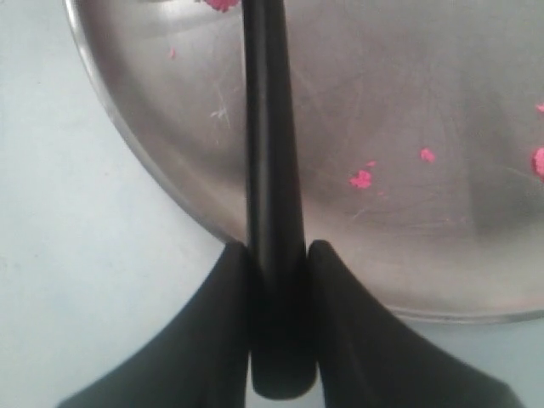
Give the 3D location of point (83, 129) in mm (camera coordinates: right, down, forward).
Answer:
(-71, -22, 159)

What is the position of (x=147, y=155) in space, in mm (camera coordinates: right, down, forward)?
(-44, -12, 150)

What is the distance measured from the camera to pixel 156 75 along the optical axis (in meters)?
0.152

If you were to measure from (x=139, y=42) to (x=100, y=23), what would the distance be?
14mm

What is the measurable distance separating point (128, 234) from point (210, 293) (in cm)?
7.8

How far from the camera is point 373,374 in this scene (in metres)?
0.063

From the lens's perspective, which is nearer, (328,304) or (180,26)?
(328,304)

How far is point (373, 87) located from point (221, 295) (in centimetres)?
10.3

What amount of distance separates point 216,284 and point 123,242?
76 millimetres

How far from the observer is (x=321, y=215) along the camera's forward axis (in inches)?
6.06

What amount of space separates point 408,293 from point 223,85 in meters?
0.100

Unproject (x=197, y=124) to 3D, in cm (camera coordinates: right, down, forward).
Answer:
(-2.7, -2.3, 15.3)

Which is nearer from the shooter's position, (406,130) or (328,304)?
(328,304)

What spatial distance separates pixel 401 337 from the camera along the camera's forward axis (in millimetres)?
73

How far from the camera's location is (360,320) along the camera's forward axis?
0.258 ft

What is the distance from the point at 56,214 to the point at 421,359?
139 mm

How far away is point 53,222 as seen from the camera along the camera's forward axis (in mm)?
158

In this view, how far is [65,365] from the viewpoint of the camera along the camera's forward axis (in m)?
0.156

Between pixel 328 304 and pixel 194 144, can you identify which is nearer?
pixel 328 304

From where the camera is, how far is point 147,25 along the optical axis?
0.153m

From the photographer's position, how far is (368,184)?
0.156 meters
